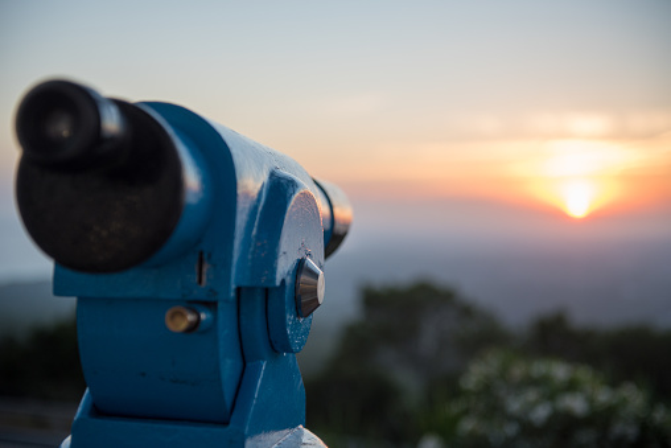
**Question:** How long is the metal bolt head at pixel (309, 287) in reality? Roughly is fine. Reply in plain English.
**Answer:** close to 5 cm

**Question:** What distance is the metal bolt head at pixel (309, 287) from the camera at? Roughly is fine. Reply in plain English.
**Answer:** About 81 cm.

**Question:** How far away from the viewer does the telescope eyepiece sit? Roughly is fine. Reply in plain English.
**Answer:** I'd estimate 60 cm.

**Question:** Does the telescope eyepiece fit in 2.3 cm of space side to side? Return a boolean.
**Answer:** false

